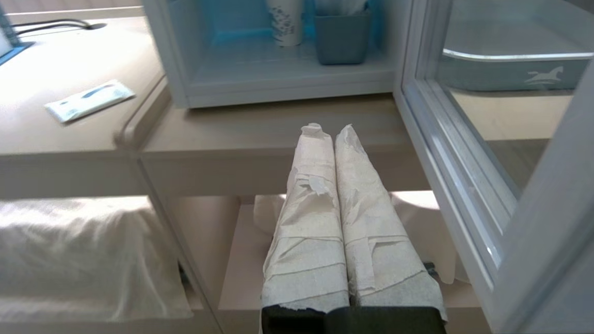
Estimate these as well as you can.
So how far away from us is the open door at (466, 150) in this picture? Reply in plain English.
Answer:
The open door at (466, 150) lies at roughly 32.3 centimetres from the camera.
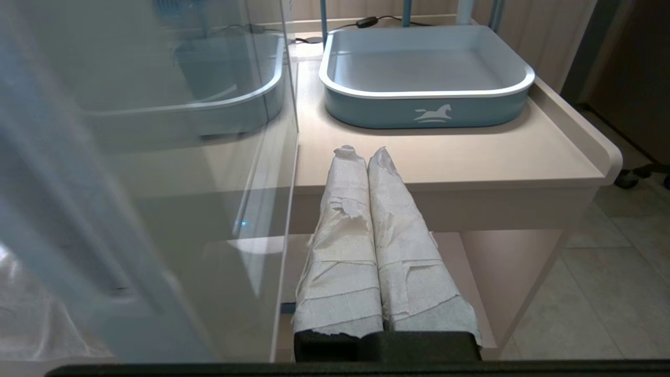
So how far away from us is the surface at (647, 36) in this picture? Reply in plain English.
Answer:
The surface at (647, 36) lies at roughly 175.5 centimetres from the camera.
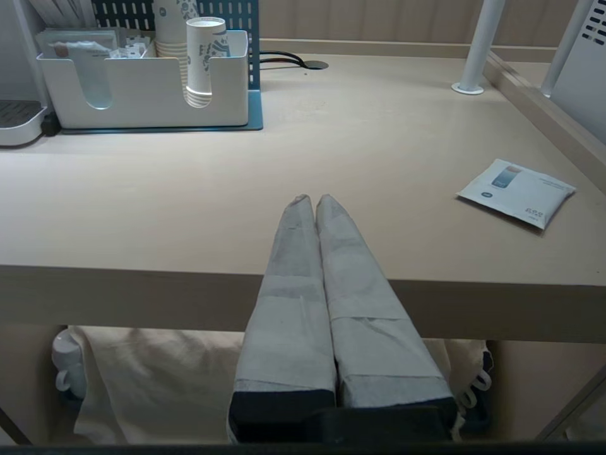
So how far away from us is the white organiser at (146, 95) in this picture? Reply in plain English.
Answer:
The white organiser at (146, 95) lies at roughly 56.7 centimetres from the camera.
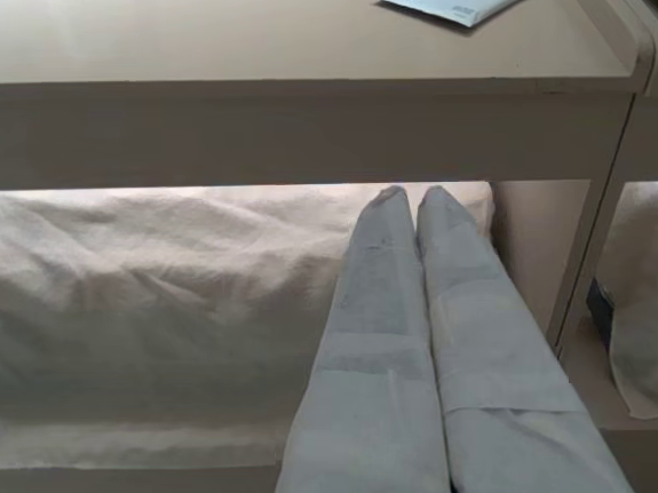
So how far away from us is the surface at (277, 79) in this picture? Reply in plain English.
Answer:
The surface at (277, 79) lies at roughly 56.5 centimetres from the camera.
